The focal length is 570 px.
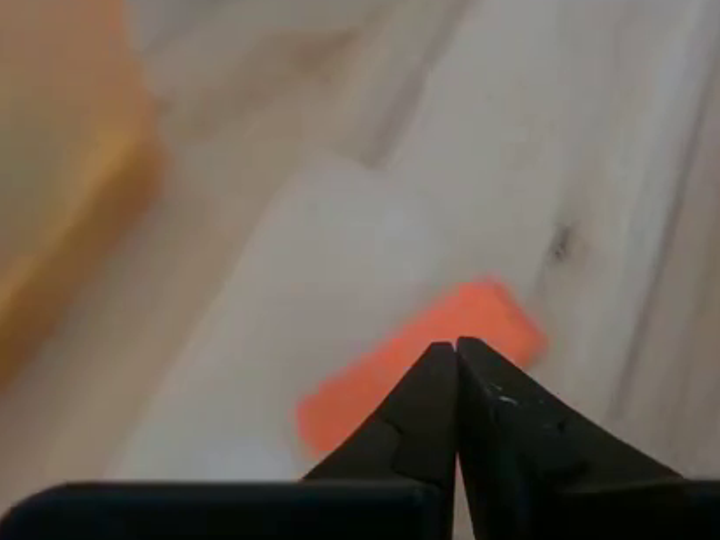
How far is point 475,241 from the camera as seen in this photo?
0.480 feet

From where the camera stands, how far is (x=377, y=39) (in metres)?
0.178

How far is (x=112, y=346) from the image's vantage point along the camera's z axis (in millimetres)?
141

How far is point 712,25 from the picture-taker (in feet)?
0.568

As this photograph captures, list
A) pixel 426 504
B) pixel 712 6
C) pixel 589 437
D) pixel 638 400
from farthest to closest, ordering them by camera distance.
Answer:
pixel 712 6 > pixel 638 400 > pixel 589 437 > pixel 426 504

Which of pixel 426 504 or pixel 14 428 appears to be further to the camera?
pixel 14 428

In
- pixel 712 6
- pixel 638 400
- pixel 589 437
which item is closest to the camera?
pixel 589 437

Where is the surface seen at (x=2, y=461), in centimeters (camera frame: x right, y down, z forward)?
(-7.8, 4.2, 13.1)

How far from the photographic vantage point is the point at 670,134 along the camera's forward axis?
15.7 cm

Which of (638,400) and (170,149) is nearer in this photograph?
(638,400)

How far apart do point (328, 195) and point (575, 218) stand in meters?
0.067

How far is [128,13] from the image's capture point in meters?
0.188

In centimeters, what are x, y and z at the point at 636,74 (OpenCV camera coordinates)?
(8.5, -6.0, 16.6)

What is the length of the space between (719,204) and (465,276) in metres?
0.074

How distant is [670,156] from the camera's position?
0.504ft

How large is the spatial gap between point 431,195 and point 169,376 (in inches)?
3.14

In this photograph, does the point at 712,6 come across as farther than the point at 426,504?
Yes

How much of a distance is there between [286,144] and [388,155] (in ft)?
0.095

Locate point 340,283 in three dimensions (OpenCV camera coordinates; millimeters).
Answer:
(-5, 3, 144)

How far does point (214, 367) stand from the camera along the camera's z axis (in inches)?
5.39

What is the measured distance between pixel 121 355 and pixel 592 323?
114 mm

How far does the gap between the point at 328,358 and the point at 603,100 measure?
11.0cm

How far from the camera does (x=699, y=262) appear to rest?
0.140 meters
